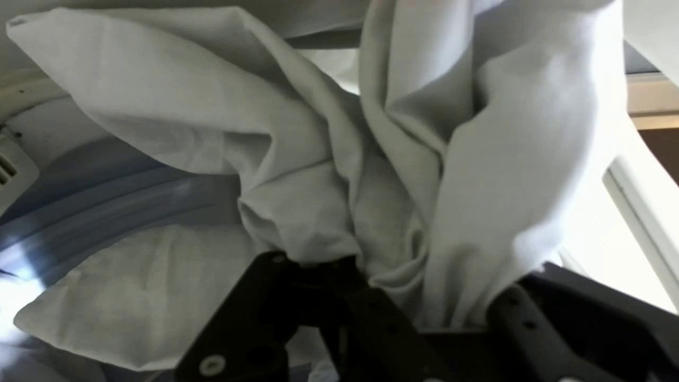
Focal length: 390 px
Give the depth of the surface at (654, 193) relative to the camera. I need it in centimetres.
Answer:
It's about 20.9 cm away.
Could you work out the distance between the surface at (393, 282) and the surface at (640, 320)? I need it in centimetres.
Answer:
approx 6.1 cm
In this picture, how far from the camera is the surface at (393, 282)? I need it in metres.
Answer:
0.115 m from the camera.
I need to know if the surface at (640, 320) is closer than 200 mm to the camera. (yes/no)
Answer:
Yes.
